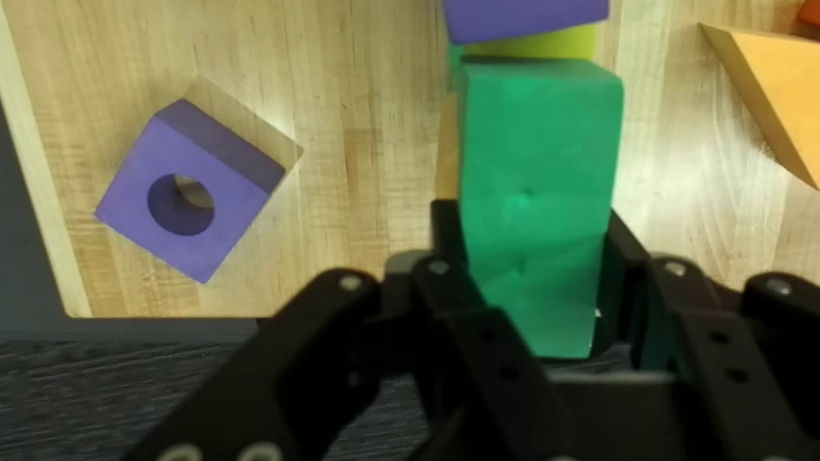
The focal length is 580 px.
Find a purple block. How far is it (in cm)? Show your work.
Location: (188, 233)
Edge pixels: (147, 250), (228, 130)
Apparent span = √((228 − 147)² + (250 − 130)²) = 145 px
True span ≈ 8.4 cm
Distance from the camera = focal length × true span / apparent span = 580 × 8.4 / 145 = 33.6 cm
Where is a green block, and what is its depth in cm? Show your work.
Location: (538, 104)
Edge pixels: (459, 205), (609, 210)
Apparent span = √((609 − 459)² + (210 − 205)²) = 150 px
True span ≈ 3.8 cm
Distance from the camera = focal length × true span / apparent span = 580 × 3.8 / 150 = 14.7 cm
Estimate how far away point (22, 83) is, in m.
0.348
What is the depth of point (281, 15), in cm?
32.4
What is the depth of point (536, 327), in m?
0.156
